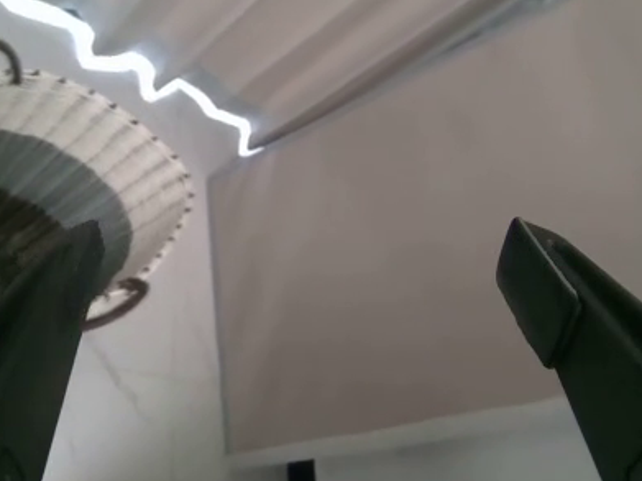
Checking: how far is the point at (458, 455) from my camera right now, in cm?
107.7
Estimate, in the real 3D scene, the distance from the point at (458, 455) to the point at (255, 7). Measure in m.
1.150
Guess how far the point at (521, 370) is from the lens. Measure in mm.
956
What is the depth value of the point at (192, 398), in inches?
48.7
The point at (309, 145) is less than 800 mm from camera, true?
no
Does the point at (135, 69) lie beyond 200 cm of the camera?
no
